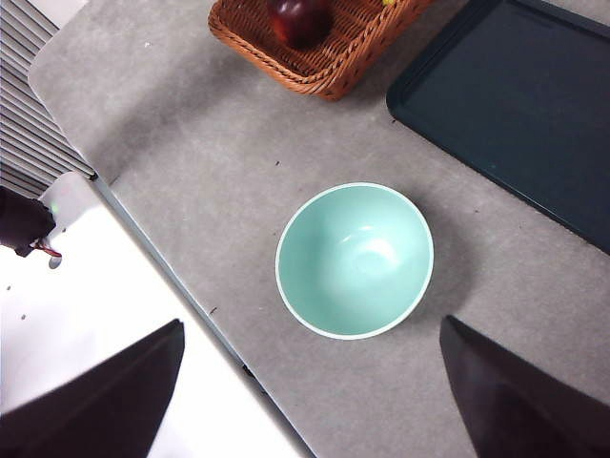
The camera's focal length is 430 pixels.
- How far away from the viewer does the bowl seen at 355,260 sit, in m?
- That's 0.371 metres.
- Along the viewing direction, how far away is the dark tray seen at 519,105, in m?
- I'd estimate 0.367 metres.
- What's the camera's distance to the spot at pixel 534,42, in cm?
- 38.2 centimetres from the camera.
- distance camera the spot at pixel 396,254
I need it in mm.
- Roughly 357 millimetres from the viewpoint.
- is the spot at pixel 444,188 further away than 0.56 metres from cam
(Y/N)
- N
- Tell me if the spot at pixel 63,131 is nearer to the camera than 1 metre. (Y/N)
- Y
